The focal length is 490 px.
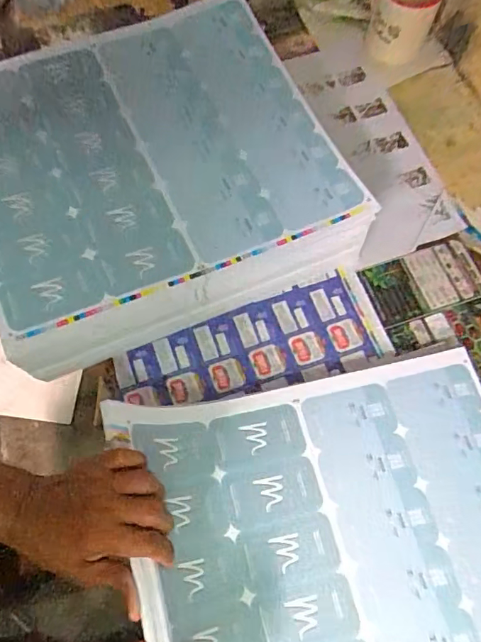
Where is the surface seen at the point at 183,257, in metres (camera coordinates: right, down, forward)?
(-0.059, -0.063, 0.506)

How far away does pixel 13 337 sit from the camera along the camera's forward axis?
0.454m

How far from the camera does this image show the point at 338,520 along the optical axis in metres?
0.469

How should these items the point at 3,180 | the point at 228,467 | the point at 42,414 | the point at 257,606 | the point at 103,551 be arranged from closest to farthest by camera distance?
the point at 103,551, the point at 257,606, the point at 228,467, the point at 3,180, the point at 42,414

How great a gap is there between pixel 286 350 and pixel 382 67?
44.9cm

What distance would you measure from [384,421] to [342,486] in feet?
0.269

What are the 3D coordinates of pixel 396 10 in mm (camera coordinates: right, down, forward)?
(203, -402, 686)

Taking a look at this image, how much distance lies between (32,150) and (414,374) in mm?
486

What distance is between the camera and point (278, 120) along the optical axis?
0.577 meters

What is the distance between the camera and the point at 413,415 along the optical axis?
1.698ft

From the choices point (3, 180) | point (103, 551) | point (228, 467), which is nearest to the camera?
point (103, 551)

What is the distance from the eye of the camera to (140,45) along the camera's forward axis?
0.640 metres

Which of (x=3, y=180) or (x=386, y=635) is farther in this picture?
(x=3, y=180)

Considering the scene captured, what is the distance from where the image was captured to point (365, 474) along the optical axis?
49.1 cm

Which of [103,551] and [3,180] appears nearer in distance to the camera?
[103,551]

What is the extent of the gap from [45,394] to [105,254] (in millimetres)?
1039

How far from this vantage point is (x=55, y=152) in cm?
55.8

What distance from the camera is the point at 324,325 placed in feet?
1.914

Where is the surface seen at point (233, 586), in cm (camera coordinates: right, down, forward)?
(-0.6, 23.7, 42.5)

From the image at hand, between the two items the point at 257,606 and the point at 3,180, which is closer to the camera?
the point at 257,606

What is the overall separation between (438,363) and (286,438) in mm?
187

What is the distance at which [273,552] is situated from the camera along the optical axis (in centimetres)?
44.9

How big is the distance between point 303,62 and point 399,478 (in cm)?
60.0
